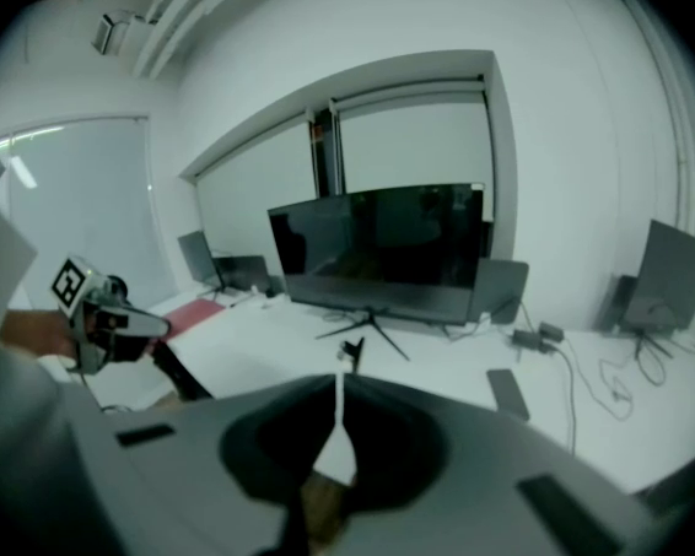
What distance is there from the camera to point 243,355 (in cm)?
56.9

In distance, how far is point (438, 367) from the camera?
458mm

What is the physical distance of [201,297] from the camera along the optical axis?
3.694 feet

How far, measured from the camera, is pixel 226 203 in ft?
4.005

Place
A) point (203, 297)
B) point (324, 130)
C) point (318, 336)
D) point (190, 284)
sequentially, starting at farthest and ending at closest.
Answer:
point (190, 284)
point (203, 297)
point (324, 130)
point (318, 336)

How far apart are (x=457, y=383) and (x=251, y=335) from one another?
739 millimetres

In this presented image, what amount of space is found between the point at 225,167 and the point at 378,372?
1630 mm

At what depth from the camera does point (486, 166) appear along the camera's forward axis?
24.44 inches

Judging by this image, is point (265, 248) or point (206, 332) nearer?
point (206, 332)

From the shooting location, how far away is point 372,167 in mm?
814

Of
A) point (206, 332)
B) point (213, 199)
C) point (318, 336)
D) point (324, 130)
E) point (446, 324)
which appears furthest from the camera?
point (213, 199)

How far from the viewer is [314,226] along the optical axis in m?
0.528

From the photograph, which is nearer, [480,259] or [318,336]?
[480,259]

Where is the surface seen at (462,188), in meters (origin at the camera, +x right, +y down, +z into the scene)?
(0.243, -0.191, 0.338)

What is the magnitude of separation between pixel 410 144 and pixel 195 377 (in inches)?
49.30

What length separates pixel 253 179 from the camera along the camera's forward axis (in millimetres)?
1047

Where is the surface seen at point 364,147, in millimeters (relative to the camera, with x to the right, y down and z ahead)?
(85, -631, 795)

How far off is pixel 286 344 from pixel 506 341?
0.764m

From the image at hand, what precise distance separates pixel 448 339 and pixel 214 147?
5.690 feet

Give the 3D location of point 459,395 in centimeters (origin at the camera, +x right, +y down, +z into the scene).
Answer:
(27.8, 28.4, 36.4)

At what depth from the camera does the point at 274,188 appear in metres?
1.003

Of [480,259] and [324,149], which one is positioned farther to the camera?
[324,149]

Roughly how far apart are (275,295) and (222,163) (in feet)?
3.750
